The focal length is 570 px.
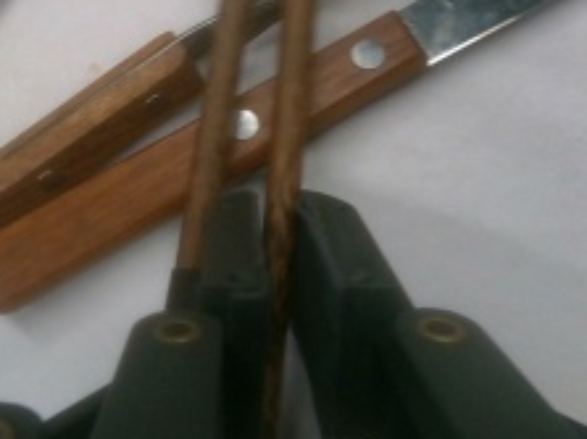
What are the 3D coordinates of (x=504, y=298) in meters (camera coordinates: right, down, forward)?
(0.038, 0.014, 0.110)

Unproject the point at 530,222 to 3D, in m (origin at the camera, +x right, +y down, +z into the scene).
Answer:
(0.043, 0.000, 0.112)

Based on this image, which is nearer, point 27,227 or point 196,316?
point 196,316

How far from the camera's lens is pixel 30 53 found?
127 millimetres

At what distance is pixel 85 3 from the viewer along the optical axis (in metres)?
0.128

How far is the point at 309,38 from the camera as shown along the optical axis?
0.113 meters

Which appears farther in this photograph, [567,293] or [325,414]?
[567,293]

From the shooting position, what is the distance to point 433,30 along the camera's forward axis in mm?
114

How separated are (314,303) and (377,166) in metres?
0.044

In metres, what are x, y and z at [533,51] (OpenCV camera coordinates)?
(0.046, -0.033, 0.117)

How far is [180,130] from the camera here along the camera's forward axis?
0.363 ft

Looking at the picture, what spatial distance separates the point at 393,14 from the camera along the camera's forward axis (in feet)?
0.368

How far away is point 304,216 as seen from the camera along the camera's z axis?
0.087 m

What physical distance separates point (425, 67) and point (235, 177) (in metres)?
0.043

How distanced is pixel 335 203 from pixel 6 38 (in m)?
0.094

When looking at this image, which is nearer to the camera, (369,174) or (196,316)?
(196,316)

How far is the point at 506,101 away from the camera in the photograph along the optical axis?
116 mm

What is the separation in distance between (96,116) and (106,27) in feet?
0.103

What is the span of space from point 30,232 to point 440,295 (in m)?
0.080

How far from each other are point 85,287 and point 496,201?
84 millimetres

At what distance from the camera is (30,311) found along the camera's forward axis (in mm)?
117
